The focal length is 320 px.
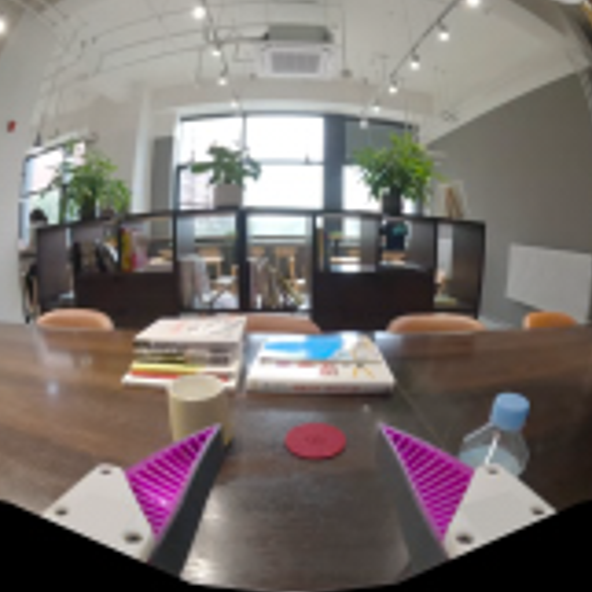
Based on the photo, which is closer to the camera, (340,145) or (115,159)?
(115,159)

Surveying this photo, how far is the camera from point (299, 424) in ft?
1.557

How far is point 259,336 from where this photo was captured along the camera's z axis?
91.7cm

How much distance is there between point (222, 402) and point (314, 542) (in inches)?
8.57

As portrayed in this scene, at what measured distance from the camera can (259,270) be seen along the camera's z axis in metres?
1.774

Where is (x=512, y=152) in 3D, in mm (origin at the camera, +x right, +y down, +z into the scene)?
(2862, -1919, 3190)

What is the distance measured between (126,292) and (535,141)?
441.6 cm

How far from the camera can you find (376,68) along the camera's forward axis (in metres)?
4.430

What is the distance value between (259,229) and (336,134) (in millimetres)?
2492

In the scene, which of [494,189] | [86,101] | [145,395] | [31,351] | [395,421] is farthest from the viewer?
[86,101]

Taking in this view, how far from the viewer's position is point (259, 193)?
6.089m

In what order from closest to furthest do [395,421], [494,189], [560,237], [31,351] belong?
1. [395,421]
2. [31,351]
3. [560,237]
4. [494,189]

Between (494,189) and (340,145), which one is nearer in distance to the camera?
(494,189)

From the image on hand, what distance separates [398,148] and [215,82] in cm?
520.4

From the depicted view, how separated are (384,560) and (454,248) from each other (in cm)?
237.1

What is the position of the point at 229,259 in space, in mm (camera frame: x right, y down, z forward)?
(-1275, -715, 6105)

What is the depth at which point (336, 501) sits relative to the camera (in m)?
0.308

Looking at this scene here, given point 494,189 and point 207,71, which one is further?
point 207,71

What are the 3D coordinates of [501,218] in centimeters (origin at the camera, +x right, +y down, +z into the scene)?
(283.6, -108.4, 367.9)

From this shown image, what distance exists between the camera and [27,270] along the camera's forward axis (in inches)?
106.35

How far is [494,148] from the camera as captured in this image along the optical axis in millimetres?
3602

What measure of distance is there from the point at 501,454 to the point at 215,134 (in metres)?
6.830

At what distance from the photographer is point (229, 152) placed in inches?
68.17
